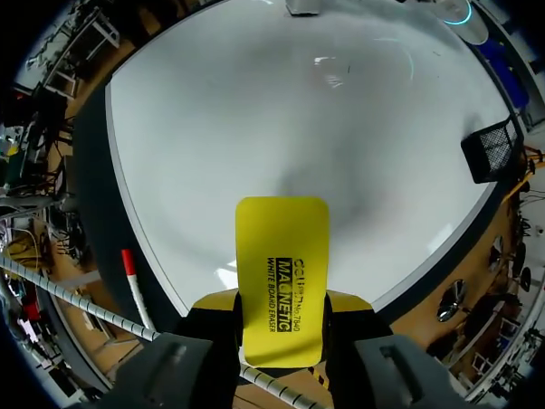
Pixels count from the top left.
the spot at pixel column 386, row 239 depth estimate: 179 millimetres
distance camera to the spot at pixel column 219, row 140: 196 millimetres
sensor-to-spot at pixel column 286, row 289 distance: 88 millimetres
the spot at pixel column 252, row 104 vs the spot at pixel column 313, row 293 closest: The spot at pixel column 313, row 293
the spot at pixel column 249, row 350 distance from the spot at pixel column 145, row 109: 307 millimetres
